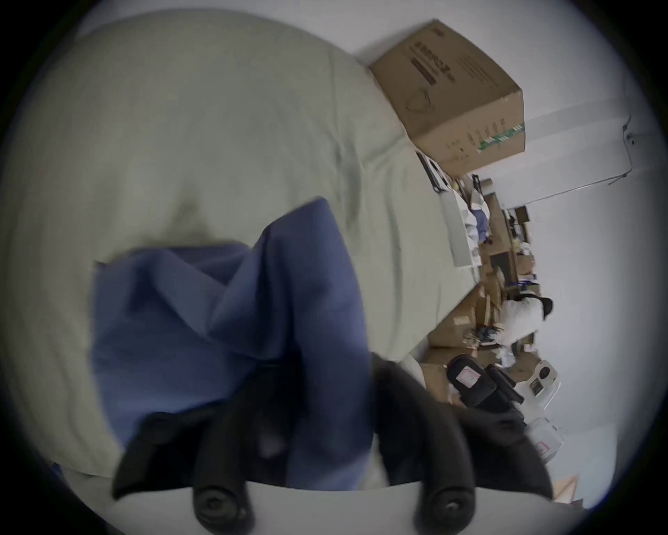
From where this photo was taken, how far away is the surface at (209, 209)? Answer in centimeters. Its depth is about 15.9 centimeters.
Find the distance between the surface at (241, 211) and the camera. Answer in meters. Depth: 0.179 meters.
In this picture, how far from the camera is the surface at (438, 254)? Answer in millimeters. Somewhere near 490 millimeters.
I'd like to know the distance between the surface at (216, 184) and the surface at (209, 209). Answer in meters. approx 0.029 meters
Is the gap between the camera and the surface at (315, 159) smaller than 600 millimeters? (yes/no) Yes.
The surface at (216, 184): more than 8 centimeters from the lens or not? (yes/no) Yes.
